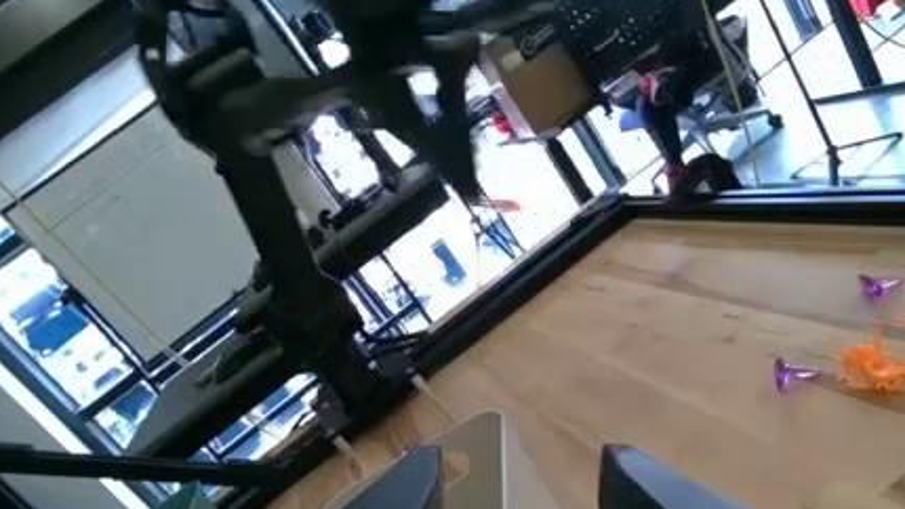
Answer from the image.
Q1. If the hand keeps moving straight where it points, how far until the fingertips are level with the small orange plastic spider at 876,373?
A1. approximately 223 mm

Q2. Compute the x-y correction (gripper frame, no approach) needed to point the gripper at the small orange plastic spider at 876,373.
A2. right by 197 mm and down by 73 mm

